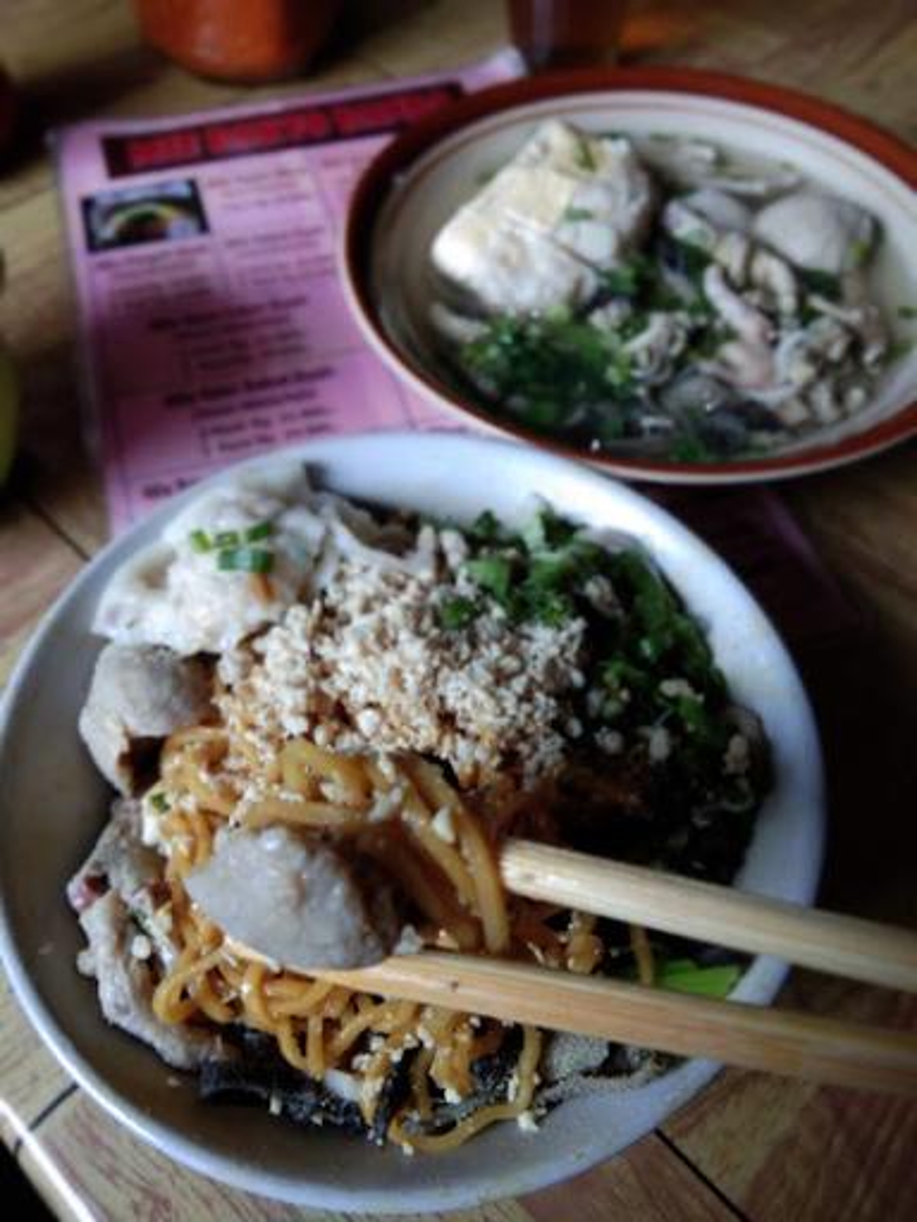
In real life, the pink paper menu at pixel 280,316 is about 30.5 centimetres long.
The true width of the pink paper menu at pixel 280,316 is 20.4 centimetres.
In this photo, of the chopped green onion at pixel 698,977 and the printed photo on menu at pixel 144,215, the one closer to the camera is the chopped green onion.
The estimate for the length of the printed photo on menu at pixel 144,215 is 4.1 centimetres.
